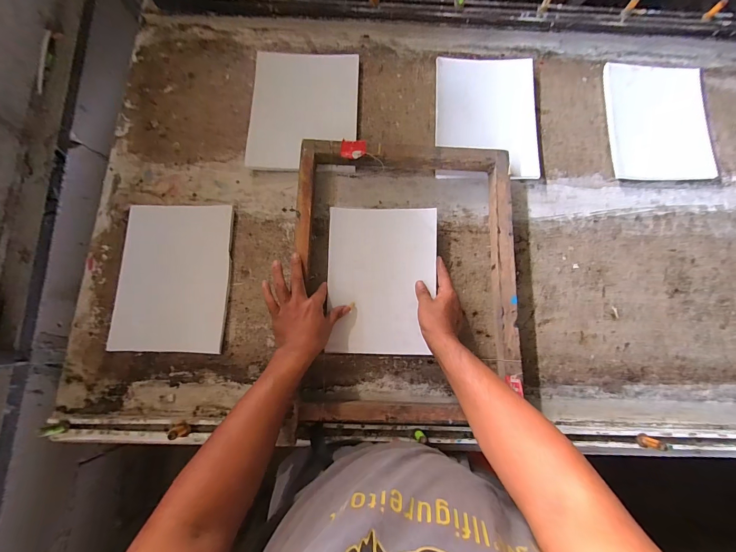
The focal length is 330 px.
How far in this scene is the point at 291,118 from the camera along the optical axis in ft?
2.17

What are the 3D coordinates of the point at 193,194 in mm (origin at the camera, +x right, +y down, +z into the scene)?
(-341, -159, 652)

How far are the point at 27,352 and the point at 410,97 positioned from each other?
1037mm

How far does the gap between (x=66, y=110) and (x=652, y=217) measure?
1399 millimetres

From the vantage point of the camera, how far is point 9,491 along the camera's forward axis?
0.72 metres

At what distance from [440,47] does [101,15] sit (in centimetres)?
98.4

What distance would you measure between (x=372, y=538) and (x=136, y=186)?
0.70m

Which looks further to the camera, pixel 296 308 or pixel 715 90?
pixel 715 90

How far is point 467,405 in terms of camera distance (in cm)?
45.9

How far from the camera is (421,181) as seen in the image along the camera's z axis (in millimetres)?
671

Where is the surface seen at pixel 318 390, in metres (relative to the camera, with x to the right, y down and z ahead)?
(-0.086, 0.200, 0.583)

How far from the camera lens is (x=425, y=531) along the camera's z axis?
0.32 metres

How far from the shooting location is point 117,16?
3.326ft

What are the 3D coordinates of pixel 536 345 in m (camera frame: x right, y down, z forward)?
(0.311, 0.129, 0.614)

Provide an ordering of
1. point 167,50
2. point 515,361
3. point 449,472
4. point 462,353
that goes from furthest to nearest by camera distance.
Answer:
1. point 167,50
2. point 515,361
3. point 462,353
4. point 449,472

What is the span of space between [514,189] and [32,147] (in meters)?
1.14

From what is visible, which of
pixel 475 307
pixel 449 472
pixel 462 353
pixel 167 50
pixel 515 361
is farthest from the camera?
pixel 167 50

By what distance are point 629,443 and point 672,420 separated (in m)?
0.12

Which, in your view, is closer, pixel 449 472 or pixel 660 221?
pixel 449 472

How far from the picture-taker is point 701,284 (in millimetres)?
637

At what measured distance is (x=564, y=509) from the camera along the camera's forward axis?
32.3cm

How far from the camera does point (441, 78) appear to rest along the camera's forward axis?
0.70 meters
